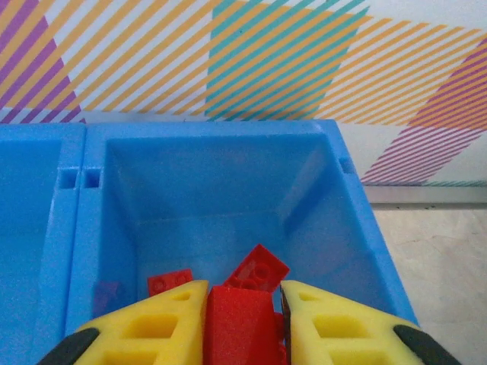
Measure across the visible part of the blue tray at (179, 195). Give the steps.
Real size ≈ 14.9 cm
Opposite edges: (76, 229), (374, 218)
Size in the image = sqrt((374 - 76)^2 + (229 - 218)^2) = 298 px
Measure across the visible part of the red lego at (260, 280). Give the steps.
Real size ≈ 3.3 cm
Opposite edges: (240, 263), (273, 291)
Size in the image = sqrt((273 - 240)^2 + (291 - 263)^2) = 43 px
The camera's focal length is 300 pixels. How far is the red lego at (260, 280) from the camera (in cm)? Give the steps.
Distance from the camera = focal length * real size / size in the image = 300 * 3.3 / 43 = 23.0 cm
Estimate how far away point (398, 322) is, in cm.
6.4
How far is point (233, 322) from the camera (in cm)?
8.1
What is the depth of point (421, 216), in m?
0.312
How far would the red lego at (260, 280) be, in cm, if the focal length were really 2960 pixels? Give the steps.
Distance from the camera = focal length * real size / size in the image = 2960 * 3.3 / 43 = 227.2 cm
